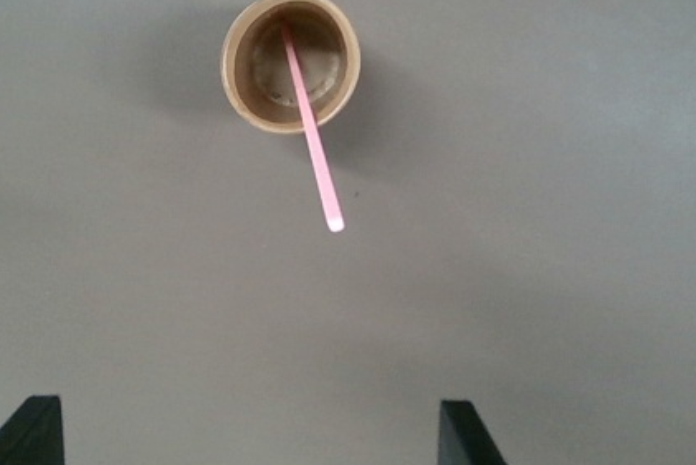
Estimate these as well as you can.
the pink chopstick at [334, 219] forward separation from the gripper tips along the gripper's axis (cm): 16
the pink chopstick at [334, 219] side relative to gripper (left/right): right
